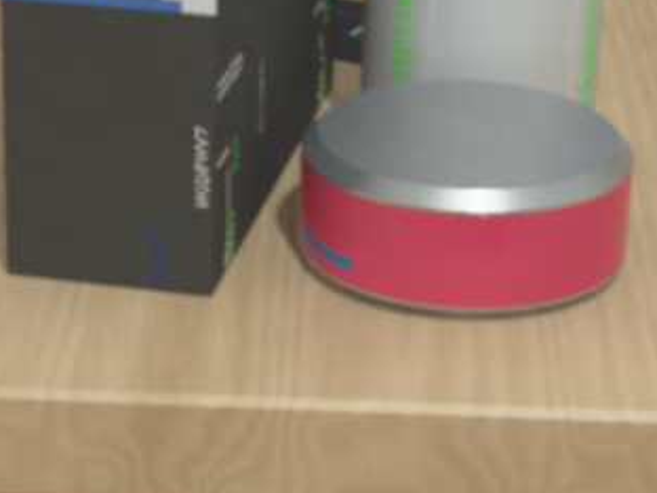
Estimate the distance between the camera and the can @ (x=464, y=199). Reply in plain English. It's about 0.647 metres away.
How far off is the can @ (x=464, y=199) from the surface at (x=356, y=213)? Reply in plain English. Best guess: 0.028 metres.
What is the true 3D distance from the surface at (x=100, y=266) to the surface at (x=161, y=178)? Reply in plain English. About 0.031 metres, straight-line.
Report the depth value at the surface at (x=295, y=384). Reply in plain English. The camera is 0.626 metres from the surface at (x=295, y=384).
Say the depth of the surface at (x=356, y=213). Reply in plain English. The camera is 0.657 metres from the surface at (x=356, y=213).
At what distance from the camera does the surface at (x=194, y=323) appear? Reply in plain English. About 0.655 metres.
